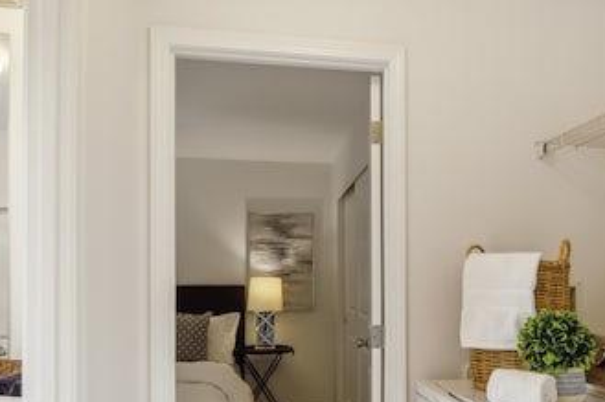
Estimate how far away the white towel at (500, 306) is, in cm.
167.8
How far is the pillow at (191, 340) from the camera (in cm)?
410.5
